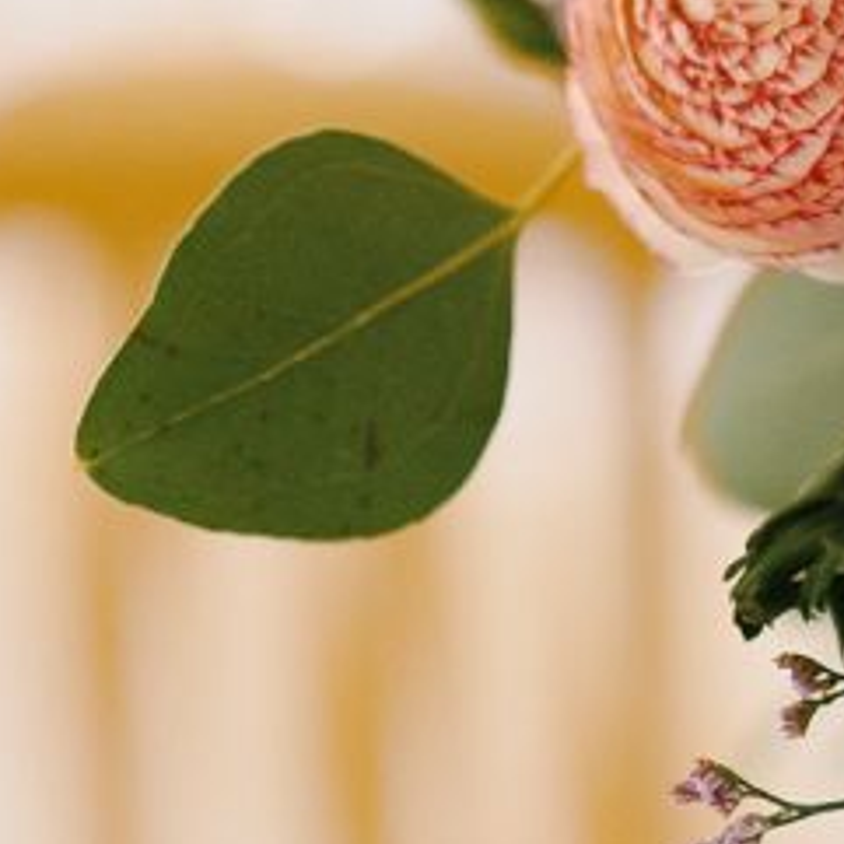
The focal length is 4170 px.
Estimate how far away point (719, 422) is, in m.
0.537
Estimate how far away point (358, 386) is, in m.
0.470
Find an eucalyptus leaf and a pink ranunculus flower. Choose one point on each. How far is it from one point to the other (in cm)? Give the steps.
Eucalyptus leaf: pixel (313, 348), depth ≈ 46.7 cm
Pink ranunculus flower: pixel (810, 29), depth ≈ 42.6 cm
Offset across the image ≈ 6.1 cm
Depth offset = 46.7 - 42.6 = 4.1 cm
Straight-line distance = √(offset across the image² + depth offset²) = √(6.1² + 4.1²) = 7.3 cm
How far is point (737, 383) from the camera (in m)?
0.532
